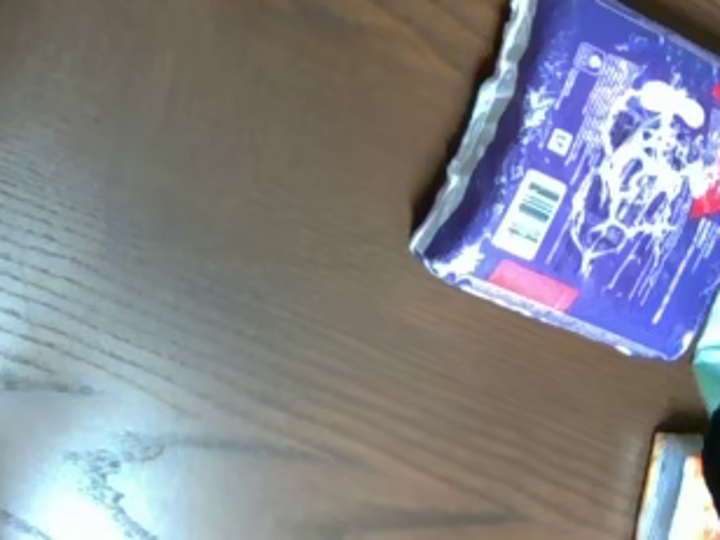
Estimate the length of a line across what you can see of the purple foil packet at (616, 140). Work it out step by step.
Real span ≈ 12.6 cm
Edges: (538, 315), (667, 30)
Span in pixels = √((667 - 538)² + (315 - 30)²) = 313 px
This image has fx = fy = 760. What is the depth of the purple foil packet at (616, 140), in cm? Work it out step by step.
Depth = focal length · real span / span in pixels = 760 · 12.6 / 313 = 30.6 cm
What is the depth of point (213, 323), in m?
0.332
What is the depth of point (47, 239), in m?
0.311
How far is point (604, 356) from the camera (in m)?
0.378
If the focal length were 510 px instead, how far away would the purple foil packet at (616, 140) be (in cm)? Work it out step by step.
Depth = focal length · real span / span in pixels = 510 · 12.6 / 313 = 20.5 cm
